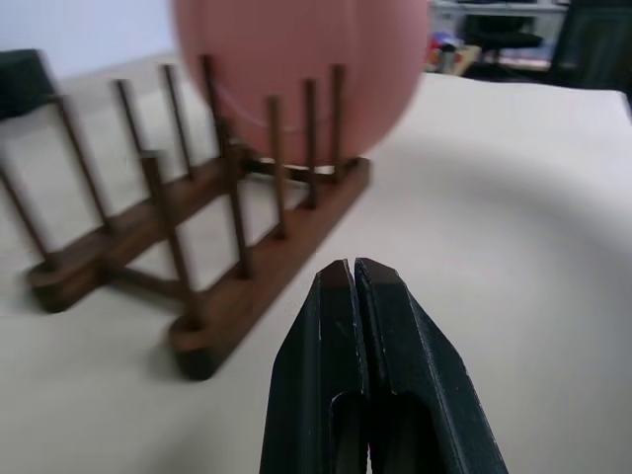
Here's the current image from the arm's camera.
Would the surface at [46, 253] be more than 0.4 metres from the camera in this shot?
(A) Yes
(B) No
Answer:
(B)
